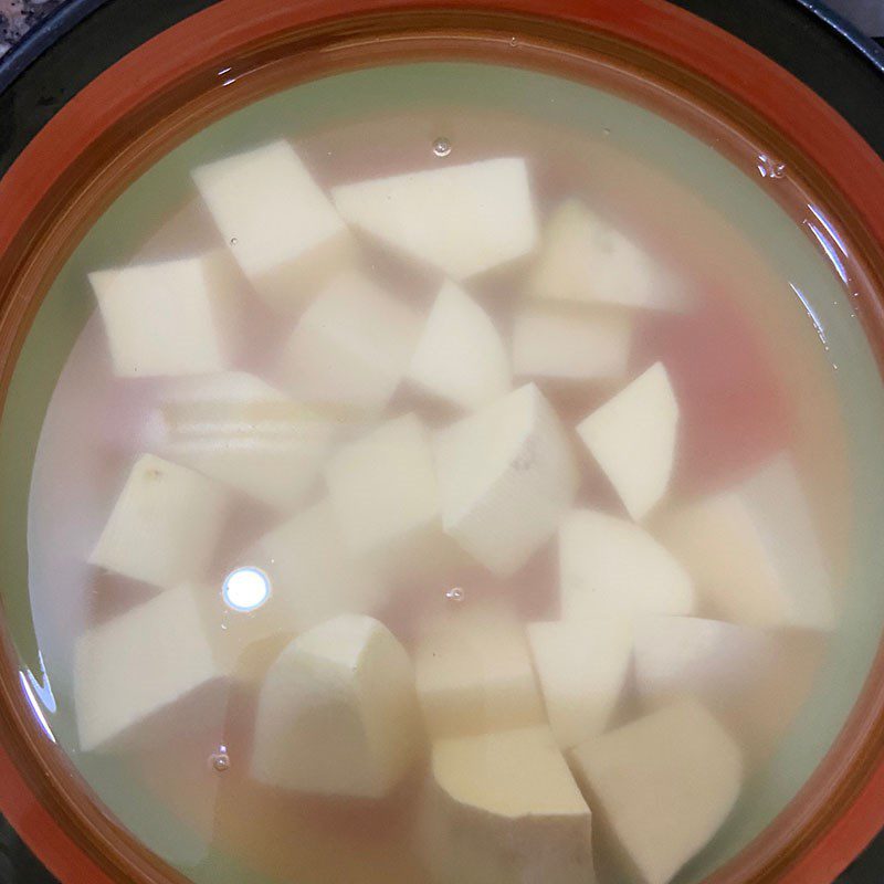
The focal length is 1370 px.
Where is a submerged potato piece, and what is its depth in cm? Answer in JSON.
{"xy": [449, 214], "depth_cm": 31.0}
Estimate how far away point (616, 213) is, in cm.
31.4
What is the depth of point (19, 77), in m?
0.28
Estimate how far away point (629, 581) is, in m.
0.29
